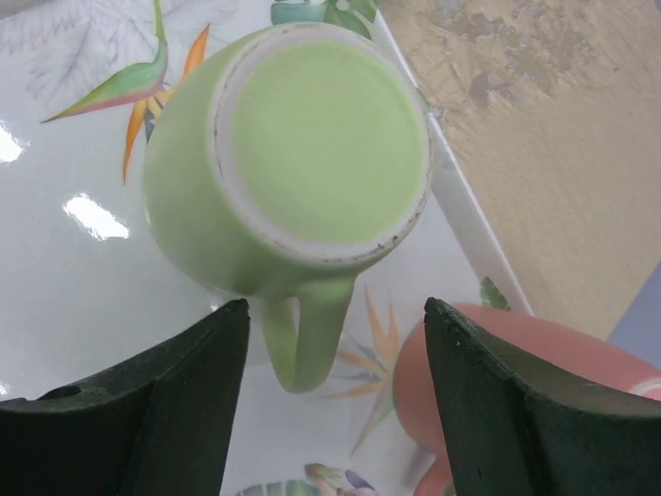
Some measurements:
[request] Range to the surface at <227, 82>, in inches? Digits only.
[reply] 3.7
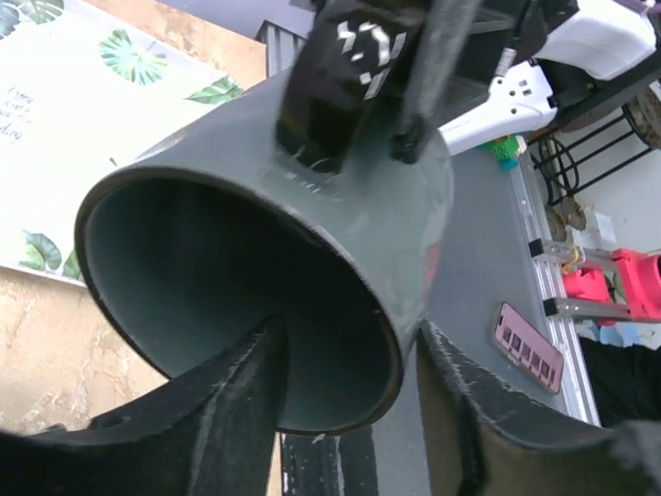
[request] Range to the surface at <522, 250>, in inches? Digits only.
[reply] 32.5
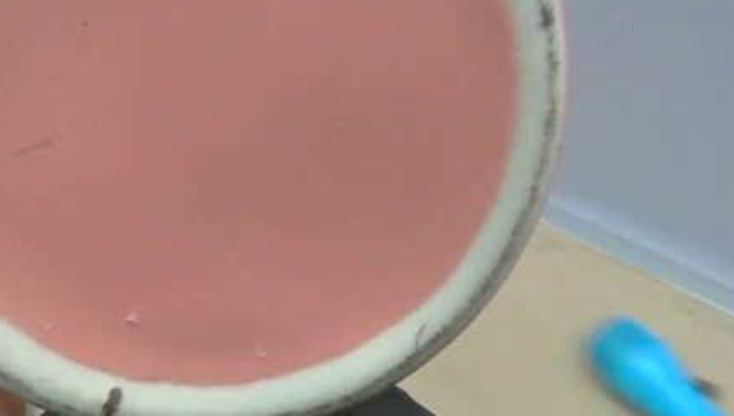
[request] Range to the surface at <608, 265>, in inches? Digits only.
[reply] 25.1
